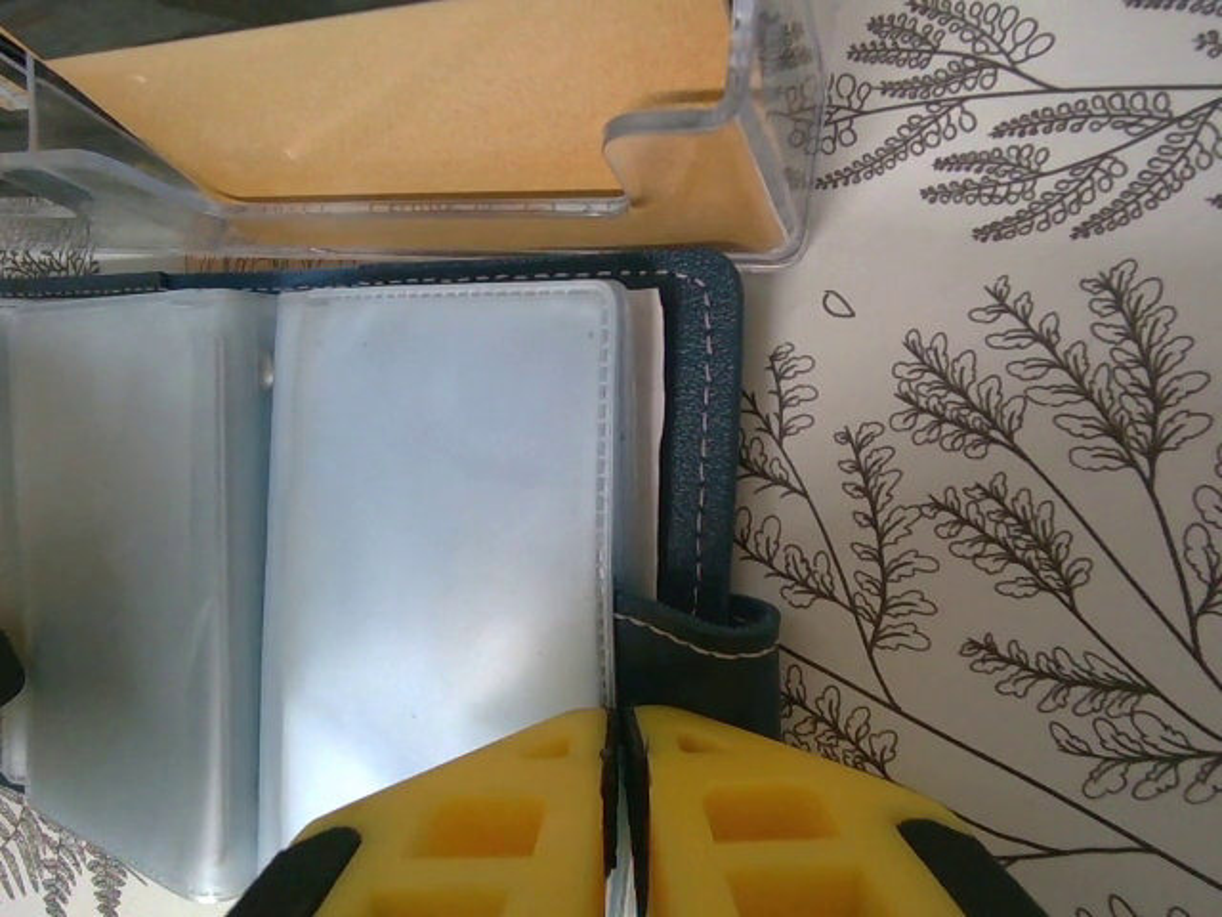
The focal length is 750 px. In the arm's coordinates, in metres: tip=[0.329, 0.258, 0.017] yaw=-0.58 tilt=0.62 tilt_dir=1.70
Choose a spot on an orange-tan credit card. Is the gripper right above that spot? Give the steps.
Orange-tan credit card: pixel (440, 106)
Spot straight below the gripper: (642, 728)
Error right in the picture: about -0.009 m
Error up in the picture: about 0.073 m
Picture right, in the arm's axes = (cos(yaw), sin(yaw)) = (cos(-0.58), sin(-0.58)) = (0.836, -0.548)
Picture up, in the arm's axes = (-sin(yaw), cos(yaw)) = (0.548, 0.836)
Move = error right * picture right + error up * picture up = -0.009 * (0.836, -0.548) + 0.073 * (0.548, 0.836) = (0.032, 0.066) m
New position = tip + move = (0.329, 0.258) + (0.032, 0.066) = (0.361, 0.324) m
Length of the move = sqrt(0.032^2 + 0.066^2) = 0.073 m
Lined up (within 0.02 m)? 0.073 >= 0.02, so no
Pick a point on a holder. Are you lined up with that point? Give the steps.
Holder: pixel (697, 459)
Spot straight below the gripper: (642, 728)
Error right in the picture: about 0.010 m
Error up in the picture: about 0.035 m
Picture right, in the arm's axes = (cos(yaw), sin(yaw)) = (cos(-0.58), sin(-0.58)) = (0.836, -0.548)
Picture up, in the arm's axes = (-sin(yaw), cos(yaw)) = (0.548, 0.836)
Move = error right * picture right + error up * picture up = 0.010 * (0.836, -0.548) + 0.035 * (0.548, 0.836) = (0.028, 0.024) m
New position = tip + move = (0.329, 0.258) + (0.028, 0.024) = (0.357, 0.282) m
Length of the move = sqrt(0.028^2 + 0.024^2) = 0.037 m
Lined up (within 0.02 m)? 0.037 >= 0.02, so no
